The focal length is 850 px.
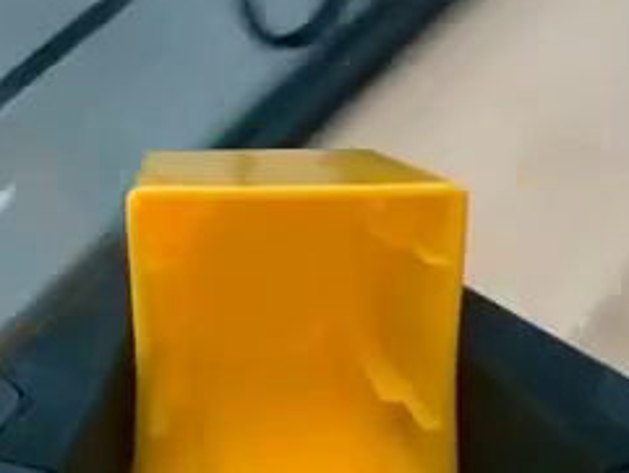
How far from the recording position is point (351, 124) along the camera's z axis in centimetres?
31.9

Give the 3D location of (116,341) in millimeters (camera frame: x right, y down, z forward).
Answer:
(-19, 10, 82)

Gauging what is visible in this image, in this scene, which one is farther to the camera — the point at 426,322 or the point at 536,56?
the point at 536,56

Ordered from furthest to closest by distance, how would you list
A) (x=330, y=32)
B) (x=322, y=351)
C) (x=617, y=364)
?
(x=330, y=32), (x=617, y=364), (x=322, y=351)

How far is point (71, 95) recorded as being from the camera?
1.362 m

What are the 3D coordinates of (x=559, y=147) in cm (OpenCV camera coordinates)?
(8.2, -3.1, 30.0)

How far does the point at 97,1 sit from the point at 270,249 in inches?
70.33

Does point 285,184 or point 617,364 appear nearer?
point 285,184

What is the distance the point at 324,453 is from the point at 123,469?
0.020 metres

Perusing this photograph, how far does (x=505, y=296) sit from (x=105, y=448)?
0.211 meters

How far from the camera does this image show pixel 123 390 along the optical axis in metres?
0.082

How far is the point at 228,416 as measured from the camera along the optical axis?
0.269 ft

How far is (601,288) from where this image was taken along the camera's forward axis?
27.0cm

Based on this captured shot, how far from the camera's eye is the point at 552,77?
31.7 cm

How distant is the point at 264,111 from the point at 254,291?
0.748ft

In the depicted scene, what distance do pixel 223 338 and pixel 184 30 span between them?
157.2 cm

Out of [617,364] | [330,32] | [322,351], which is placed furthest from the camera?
[330,32]

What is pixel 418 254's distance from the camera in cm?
8.3

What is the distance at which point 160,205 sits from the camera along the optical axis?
0.258ft

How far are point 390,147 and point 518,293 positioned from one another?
7.1cm

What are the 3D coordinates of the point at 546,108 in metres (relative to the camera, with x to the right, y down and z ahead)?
(0.080, -0.046, 0.310)

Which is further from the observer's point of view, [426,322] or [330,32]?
[330,32]

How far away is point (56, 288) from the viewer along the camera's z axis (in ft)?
0.884
